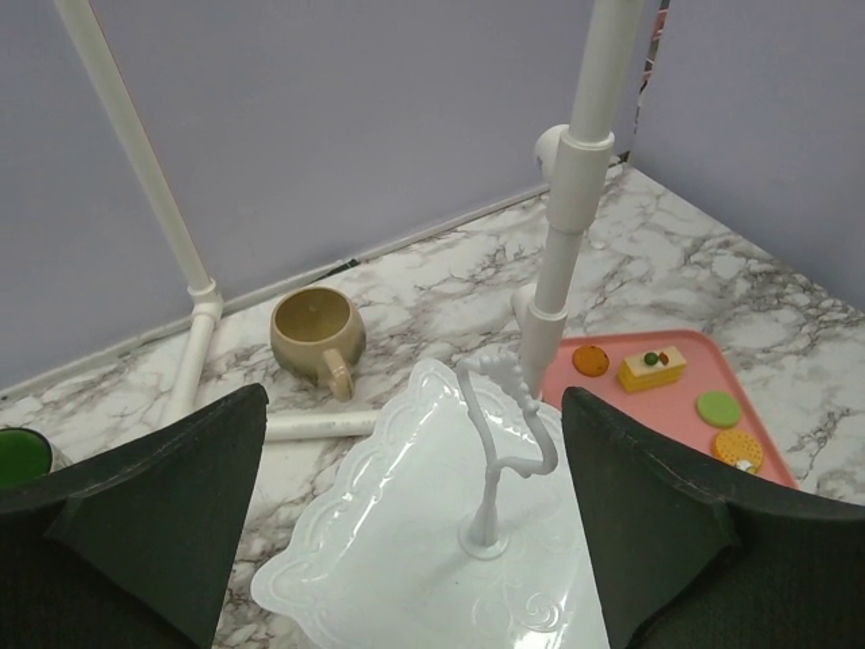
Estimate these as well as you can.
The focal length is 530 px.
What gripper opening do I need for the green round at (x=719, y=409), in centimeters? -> 4.8
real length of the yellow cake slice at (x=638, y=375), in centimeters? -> 7.3
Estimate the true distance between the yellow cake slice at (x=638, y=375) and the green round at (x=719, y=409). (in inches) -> 3.8
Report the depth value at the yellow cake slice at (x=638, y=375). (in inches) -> 22.3
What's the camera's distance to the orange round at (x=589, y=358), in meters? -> 0.616
